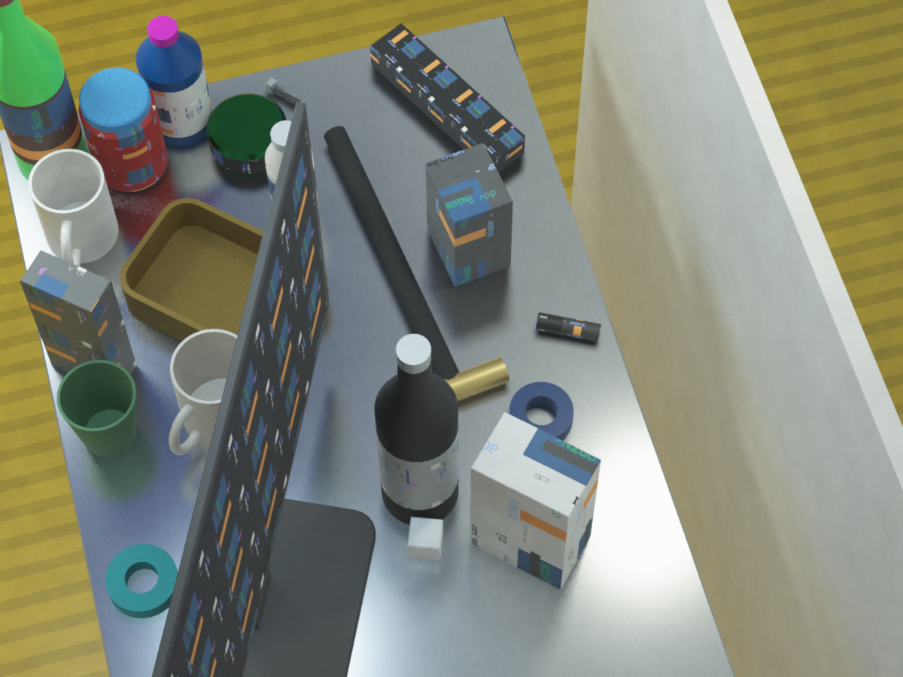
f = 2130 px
> Looking at this photo, what's the depth of the bolt near column 281, row 92 in cm?
230 cm
> Depth of the can near column 243, row 132 from the viewer in cm?
225 cm
> The surface at column 407, row 380 is how far from the camera in cm?
185 cm
